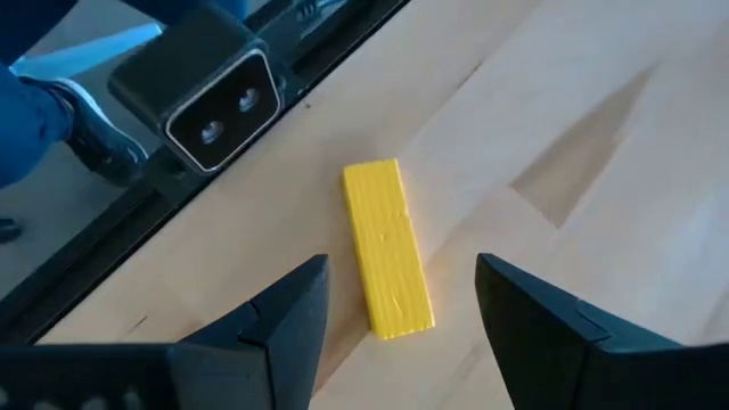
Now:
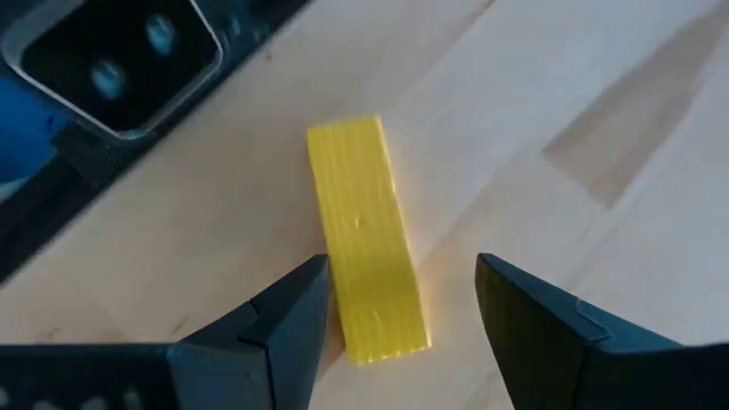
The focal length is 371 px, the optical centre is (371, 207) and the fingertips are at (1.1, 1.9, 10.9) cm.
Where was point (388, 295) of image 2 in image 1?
[404, 288]
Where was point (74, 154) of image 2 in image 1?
[158, 176]
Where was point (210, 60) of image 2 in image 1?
[271, 113]
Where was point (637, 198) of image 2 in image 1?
[577, 221]
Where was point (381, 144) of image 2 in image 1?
[398, 180]
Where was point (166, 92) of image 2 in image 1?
[240, 137]
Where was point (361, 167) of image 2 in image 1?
[384, 197]
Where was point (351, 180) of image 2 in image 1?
[377, 207]
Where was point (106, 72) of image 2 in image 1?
[209, 126]
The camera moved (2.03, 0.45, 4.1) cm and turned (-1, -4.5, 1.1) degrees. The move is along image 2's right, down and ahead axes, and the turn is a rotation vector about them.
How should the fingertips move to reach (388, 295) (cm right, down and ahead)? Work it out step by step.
Same point in image 1: (404, 288)
Lens distortion: small
Without the rotation = (404, 288) rotated by (1, 4.5, -1.1) degrees = (435, 281)
Parallax in x = 435 − 388 = 47 px
Pixels from centre = 435 − 371 = 64 px
Depth = (focal length × move right − pixels from centre × move ahead) ÷ parallax = (371 × 2.03 − 64 × 4.1) ÷ 47 = (753.13 − 262.4) ÷ 47 = 490.73 ÷ 47 = 10.4 cm
Right of the camera = (x − centre x) × depth ÷ focal length = (388 − 371) × 10.4 ÷ 371 = 0.5 cm
Down from the camera = (y − centre y) × depth ÷ focal length = (295 − 207) × 10.4 ÷ 371 = 2.5 cm
From the fingertips = (right, down, depth) − fingertips = (0.5, 2.5, 10.4) − (1.1, 1.9, 10.9) = (-0.6, 0.6, -0.5) cm
Between the fingers? yes
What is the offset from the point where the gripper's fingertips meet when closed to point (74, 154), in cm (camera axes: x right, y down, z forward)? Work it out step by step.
Same point in image 1: (158, 176)
Lens distortion: small
Without the rotation = (158, 176) rotated by (1, 4.5, -1.1) degrees = (194, 175)
Parallax in x = 194 − 74 = 120 px
Pixels from centre = 194 − 371 = -177 px
Depth = (focal length × move right − pixels from centre × move ahead) ÷ parallax = (371 × 2.03 − (-177) × 4.1) ÷ 120 = (753.13 − (-725.7)) ÷ 120 = 1478.83 ÷ 120 = 12.3 cm
Right of the camera ≈ -10.0 cm
Down from the camera ≈ -1.8 cm
From the fingertips = (right, down, depth) − fingertips = (-10.0, -1.8, 12.3) − (1.1, 1.9, 10.9) = (-11.1, -3.7, 1.4) cm
Between the fingers? no
